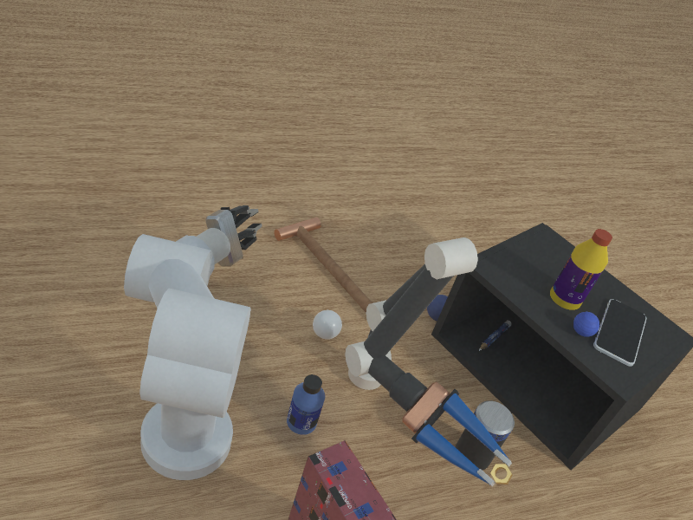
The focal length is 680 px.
Is the gap between the camera and the spot at pixel (x=369, y=341) smaller than 210 centimeters?
Yes

Give an estimate of the distance between the ball at (x=327, y=324) and the marker at (x=495, y=334).
It's about 36 centimeters.

What is the depth value of the ball at (x=327, y=324)?
Maybe 129 centimeters.

Depth check: which is nearer the camera, the spot at pixel (x=127, y=213) or the bottle at (x=581, y=271)?
It looks like the bottle at (x=581, y=271) is nearer.

Depth to the marker at (x=495, y=334), please.
Estimated at 140 centimeters.

For this image, determine the depth of the spot at pixel (x=165, y=233).
Close to 145 centimeters.

Say the depth of the spot at pixel (x=645, y=406).
It's roughly 138 centimeters from the lens.

